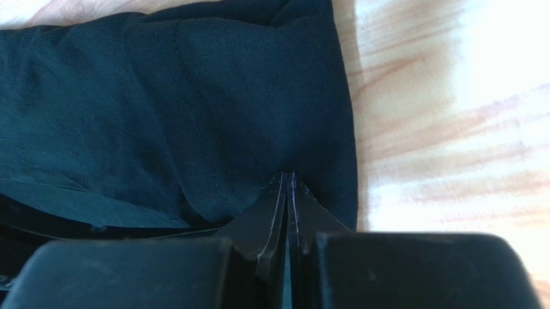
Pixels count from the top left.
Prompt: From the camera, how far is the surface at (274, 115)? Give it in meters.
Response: 0.134 meters

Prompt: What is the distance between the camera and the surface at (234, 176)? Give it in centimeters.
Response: 15.9 centimeters

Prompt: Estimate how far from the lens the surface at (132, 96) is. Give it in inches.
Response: 6.5 inches

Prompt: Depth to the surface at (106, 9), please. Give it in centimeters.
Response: 15.4 centimeters

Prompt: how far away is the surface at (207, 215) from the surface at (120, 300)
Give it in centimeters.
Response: 14.5 centimeters

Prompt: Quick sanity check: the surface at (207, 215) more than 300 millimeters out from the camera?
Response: no

